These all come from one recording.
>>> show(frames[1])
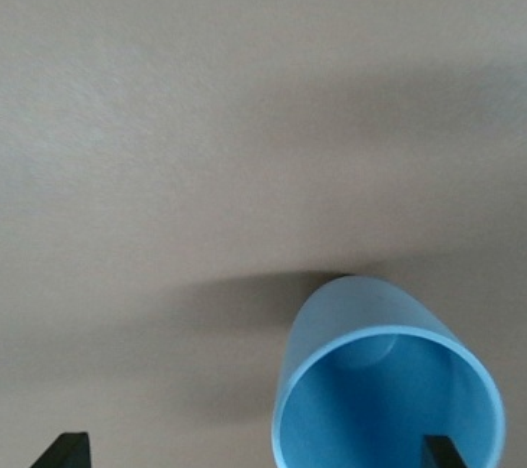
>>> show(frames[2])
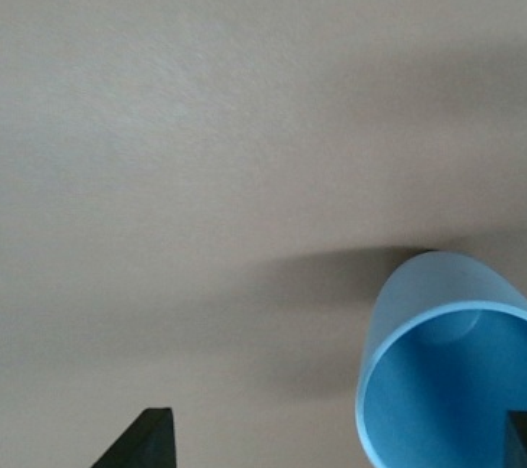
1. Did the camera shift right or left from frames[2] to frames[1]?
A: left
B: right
B
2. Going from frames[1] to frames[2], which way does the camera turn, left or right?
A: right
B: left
B
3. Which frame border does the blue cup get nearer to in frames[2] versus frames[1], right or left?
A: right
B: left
A
